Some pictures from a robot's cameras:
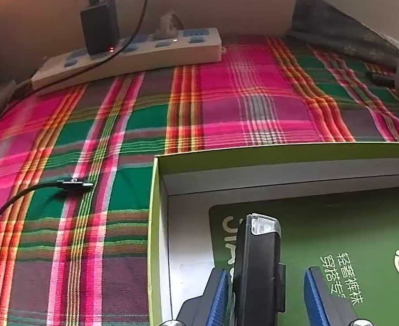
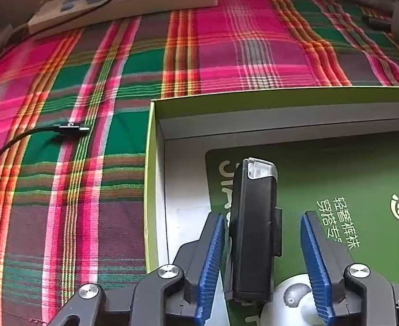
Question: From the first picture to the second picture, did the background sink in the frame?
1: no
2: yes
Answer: 1

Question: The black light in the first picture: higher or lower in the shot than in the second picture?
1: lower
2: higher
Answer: 1

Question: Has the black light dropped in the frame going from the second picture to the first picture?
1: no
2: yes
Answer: 2

